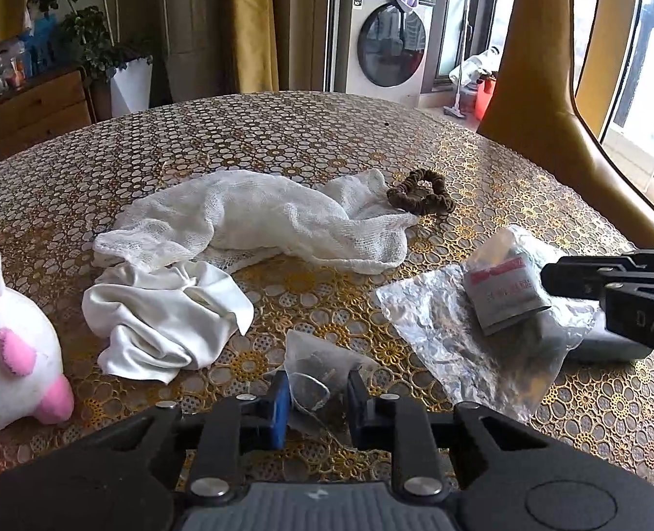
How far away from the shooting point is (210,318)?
7.11 inches

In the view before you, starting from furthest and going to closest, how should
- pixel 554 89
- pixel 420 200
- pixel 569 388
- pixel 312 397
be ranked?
pixel 554 89 > pixel 420 200 > pixel 569 388 > pixel 312 397

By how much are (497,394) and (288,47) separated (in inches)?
60.26

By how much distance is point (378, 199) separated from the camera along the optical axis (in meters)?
0.297

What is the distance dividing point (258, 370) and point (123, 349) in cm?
7.2

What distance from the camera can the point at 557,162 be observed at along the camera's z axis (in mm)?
582

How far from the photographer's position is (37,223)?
27.6 centimetres

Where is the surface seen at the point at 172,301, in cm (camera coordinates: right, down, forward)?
(-7.9, 1.8, 17.5)

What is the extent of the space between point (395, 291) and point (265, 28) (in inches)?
56.95

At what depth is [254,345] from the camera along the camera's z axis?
196 mm

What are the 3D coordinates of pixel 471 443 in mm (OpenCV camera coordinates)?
(35, 41, 74)

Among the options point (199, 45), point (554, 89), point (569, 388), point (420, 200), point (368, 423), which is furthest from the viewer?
point (199, 45)

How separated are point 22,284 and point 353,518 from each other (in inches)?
11.92

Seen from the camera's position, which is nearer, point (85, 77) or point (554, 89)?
point (554, 89)

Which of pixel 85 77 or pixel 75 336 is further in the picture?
pixel 85 77

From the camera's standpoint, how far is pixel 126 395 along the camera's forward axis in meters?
0.166

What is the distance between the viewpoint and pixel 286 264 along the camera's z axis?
0.245 m

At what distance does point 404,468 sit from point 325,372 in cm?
8.2

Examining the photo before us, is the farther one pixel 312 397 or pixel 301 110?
pixel 301 110

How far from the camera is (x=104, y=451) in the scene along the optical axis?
0.059 m

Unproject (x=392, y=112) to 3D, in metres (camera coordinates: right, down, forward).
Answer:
(0.095, -0.222, 0.490)

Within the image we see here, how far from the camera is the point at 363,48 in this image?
4.940ft

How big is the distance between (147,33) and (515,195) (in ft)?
5.542
